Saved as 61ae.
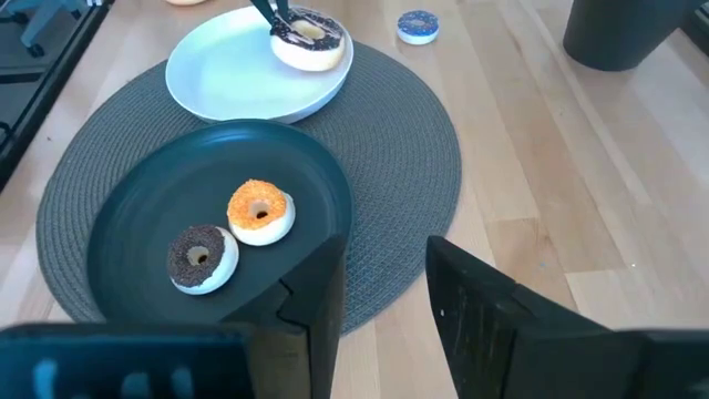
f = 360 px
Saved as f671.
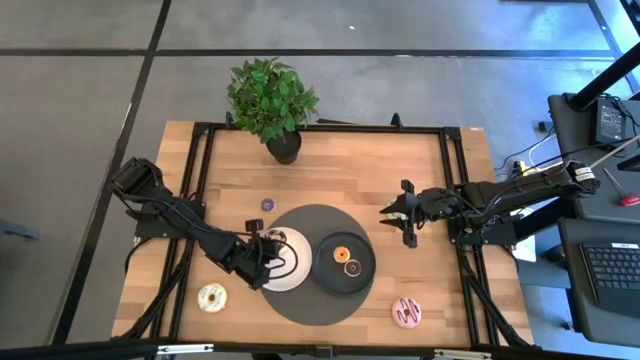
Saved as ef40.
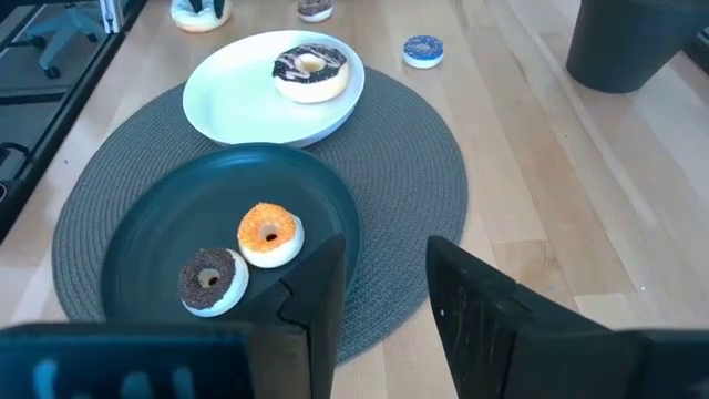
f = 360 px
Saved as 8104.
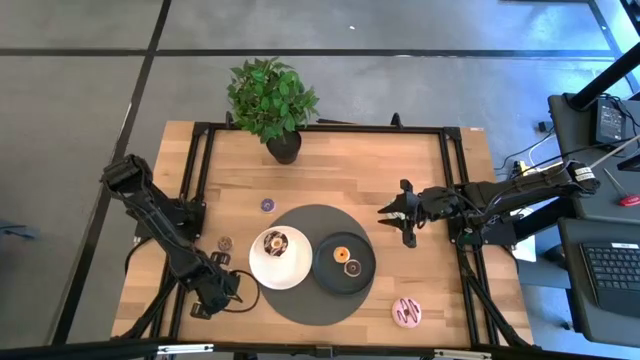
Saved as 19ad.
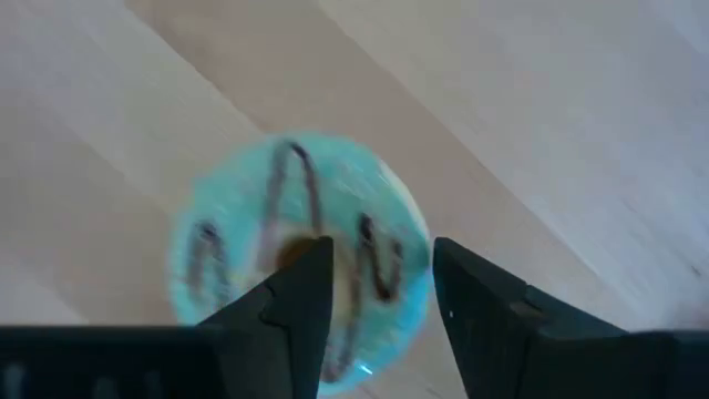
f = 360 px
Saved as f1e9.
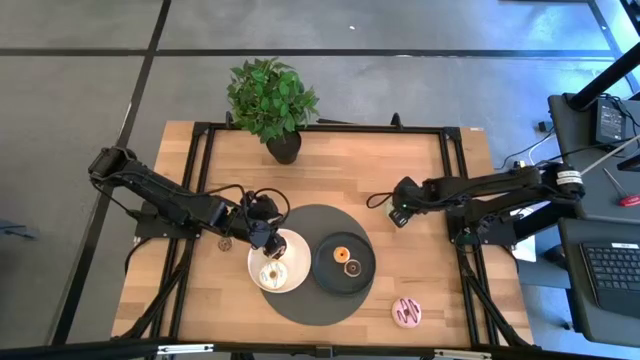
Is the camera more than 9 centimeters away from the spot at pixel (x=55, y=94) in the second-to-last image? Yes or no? Yes.
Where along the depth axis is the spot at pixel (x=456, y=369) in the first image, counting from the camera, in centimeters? 8.6 centimeters.
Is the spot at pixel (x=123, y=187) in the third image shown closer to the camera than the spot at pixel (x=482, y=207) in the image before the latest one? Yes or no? No.
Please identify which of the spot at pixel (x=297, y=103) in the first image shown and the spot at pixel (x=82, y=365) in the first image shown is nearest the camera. The spot at pixel (x=82, y=365) in the first image shown.
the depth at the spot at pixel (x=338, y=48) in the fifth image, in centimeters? 13.6 centimeters.
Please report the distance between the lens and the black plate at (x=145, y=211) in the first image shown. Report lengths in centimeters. 28.6 centimeters.
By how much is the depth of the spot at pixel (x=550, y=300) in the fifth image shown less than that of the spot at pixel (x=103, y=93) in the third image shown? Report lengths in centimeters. 35.9 centimeters.
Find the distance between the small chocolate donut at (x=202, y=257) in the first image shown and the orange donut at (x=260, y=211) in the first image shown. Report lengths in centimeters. 5.3 centimeters.
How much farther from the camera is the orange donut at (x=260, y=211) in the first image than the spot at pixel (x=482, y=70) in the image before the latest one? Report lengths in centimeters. 13.3 centimeters.
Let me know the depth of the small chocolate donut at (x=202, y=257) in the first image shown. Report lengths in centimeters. 25.0 centimeters.
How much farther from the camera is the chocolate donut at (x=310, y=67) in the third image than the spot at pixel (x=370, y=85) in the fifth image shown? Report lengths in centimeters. 24.3 centimeters.
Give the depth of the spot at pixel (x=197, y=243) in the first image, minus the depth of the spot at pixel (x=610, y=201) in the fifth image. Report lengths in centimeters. 10.7 centimeters.
